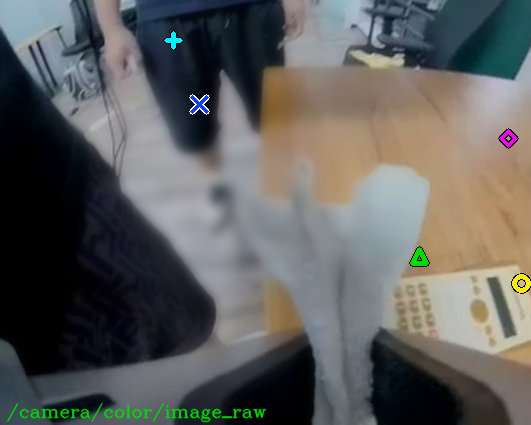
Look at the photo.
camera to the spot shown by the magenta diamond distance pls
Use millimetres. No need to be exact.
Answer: 261 millimetres
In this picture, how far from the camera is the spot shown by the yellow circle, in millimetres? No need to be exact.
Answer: 142 millimetres
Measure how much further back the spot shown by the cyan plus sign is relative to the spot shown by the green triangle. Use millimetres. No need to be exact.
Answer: 406 millimetres
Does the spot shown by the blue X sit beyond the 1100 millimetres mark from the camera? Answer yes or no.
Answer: No
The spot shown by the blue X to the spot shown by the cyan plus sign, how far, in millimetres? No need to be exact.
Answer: 209 millimetres
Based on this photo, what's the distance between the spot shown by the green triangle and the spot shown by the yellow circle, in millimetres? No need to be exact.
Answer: 103 millimetres
